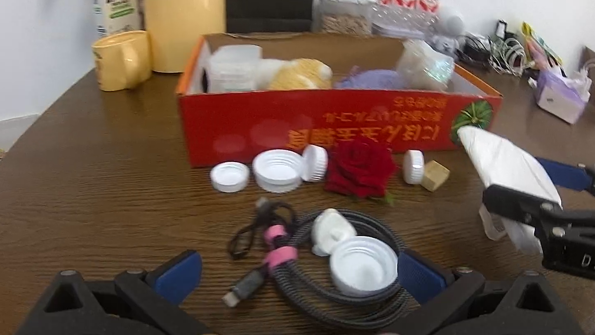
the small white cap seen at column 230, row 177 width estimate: 0.031 m
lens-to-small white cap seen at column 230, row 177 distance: 0.242 m
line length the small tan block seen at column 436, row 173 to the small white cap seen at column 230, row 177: 0.179 m
